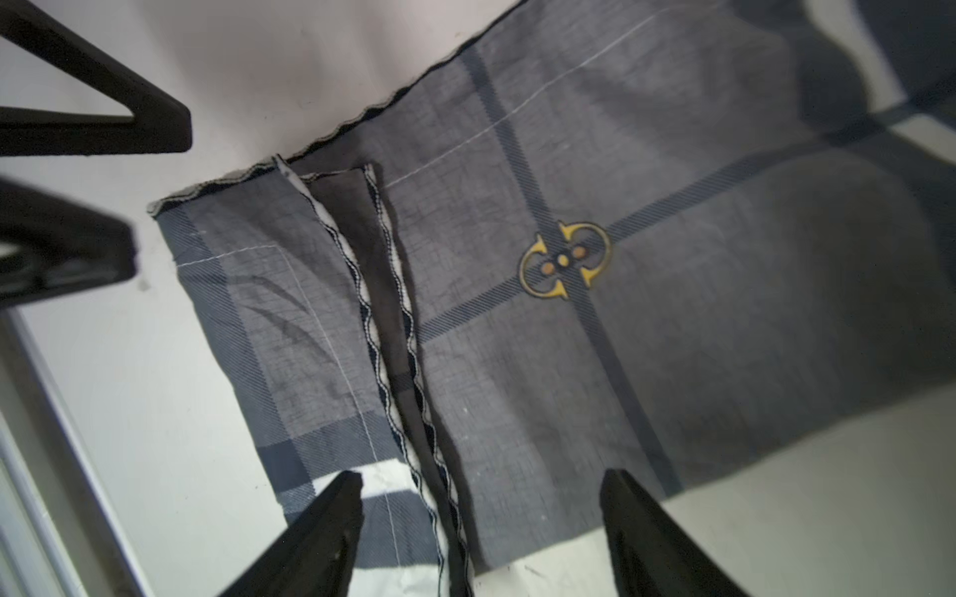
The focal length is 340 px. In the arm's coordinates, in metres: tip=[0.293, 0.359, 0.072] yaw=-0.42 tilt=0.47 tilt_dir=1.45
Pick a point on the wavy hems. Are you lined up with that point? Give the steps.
Wavy hems: at (409, 319)
Going straight down, the gripper lands at: (498, 412)
Gap right in the image ≈ -0.042 m
Gap up in the image ≈ 0.039 m
Image right, in the arm's axes = (cos(yaw), sin(yaw)) = (cos(-0.42), sin(-0.42)) = (0.913, -0.408)
Image up, in the arm's axes = (-sin(yaw), cos(yaw)) = (0.408, 0.913)
Move = gap right * image right + gap up * image up = -0.042 * (0.913, -0.408) + 0.039 * (0.408, 0.913) = (-0.022, 0.053) m
New position = tip + move = (0.293, 0.359) + (-0.022, 0.053) = (0.271, 0.412) m
Distance to move = sqrt((-0.022)^2 + 0.053^2) = 0.057 m
Lined up (within 0.02 m)? 0.057 >= 0.02, so no
